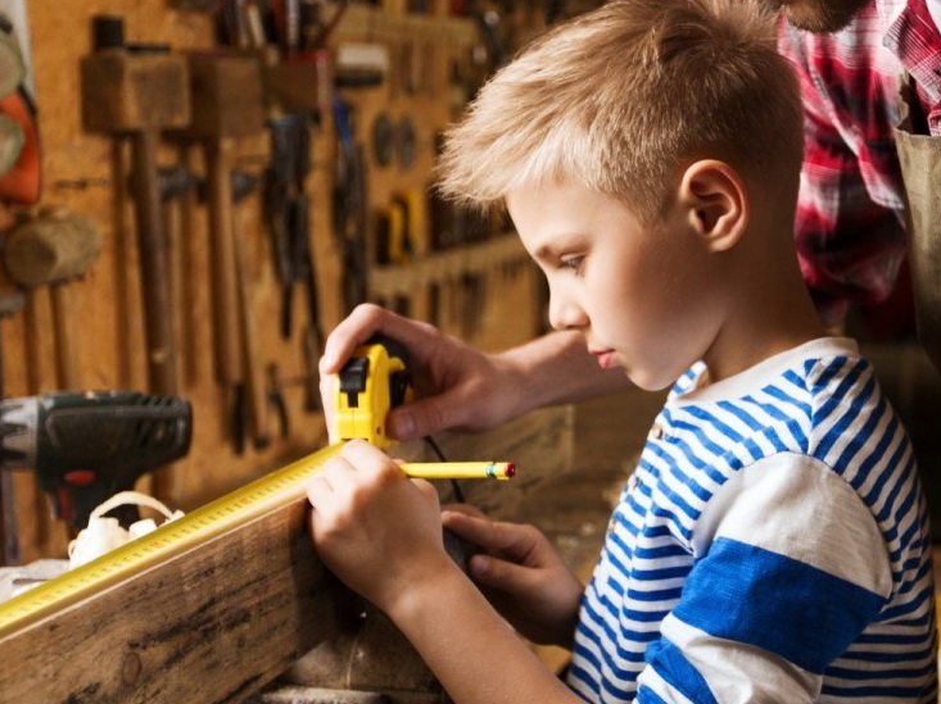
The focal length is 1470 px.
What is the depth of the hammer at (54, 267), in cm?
281.1
